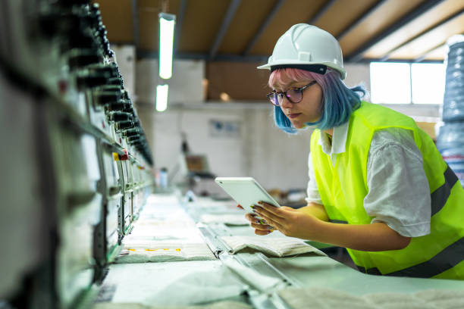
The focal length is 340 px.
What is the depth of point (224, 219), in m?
2.229
